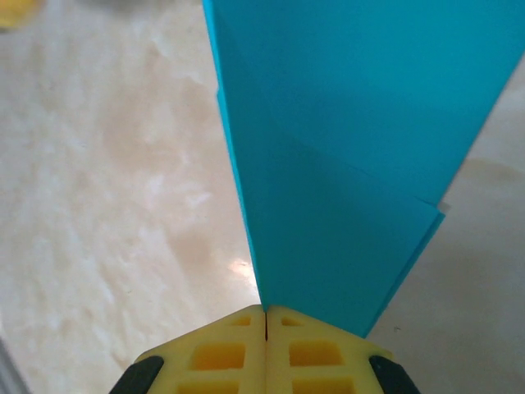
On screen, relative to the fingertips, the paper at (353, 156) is higher.
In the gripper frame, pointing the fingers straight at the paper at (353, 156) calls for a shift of 3.0 cm right and 3.9 cm up.
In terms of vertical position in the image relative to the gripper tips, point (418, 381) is further down.
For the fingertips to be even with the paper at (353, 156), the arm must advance 3.4 cm.
